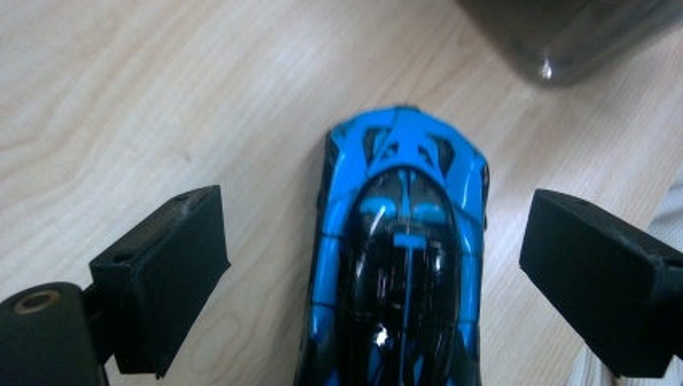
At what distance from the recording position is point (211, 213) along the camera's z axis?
0.093 metres

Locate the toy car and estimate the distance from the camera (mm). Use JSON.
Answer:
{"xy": [403, 242], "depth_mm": 125}

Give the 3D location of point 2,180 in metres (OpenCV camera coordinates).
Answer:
(-0.145, -0.005, 0.149)

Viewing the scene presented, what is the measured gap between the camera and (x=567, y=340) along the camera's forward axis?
0.492ft

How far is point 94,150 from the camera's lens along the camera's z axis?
155mm

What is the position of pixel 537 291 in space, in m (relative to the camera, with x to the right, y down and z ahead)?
(0.087, 0.044, 0.154)

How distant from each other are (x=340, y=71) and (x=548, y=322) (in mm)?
150

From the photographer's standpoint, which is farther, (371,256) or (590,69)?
(590,69)

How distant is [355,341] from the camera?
4.65 inches

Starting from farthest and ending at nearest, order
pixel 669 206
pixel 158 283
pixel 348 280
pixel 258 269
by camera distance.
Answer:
pixel 669 206 → pixel 258 269 → pixel 348 280 → pixel 158 283

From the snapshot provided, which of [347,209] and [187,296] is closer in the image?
[187,296]

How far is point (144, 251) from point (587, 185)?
0.188 meters

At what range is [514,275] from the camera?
155mm

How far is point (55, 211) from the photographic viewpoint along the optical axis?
0.148m

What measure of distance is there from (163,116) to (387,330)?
0.135m

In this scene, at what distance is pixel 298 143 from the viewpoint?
16.3 cm

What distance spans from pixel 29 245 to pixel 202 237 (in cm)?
11.0

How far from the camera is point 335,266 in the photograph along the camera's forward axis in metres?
0.128
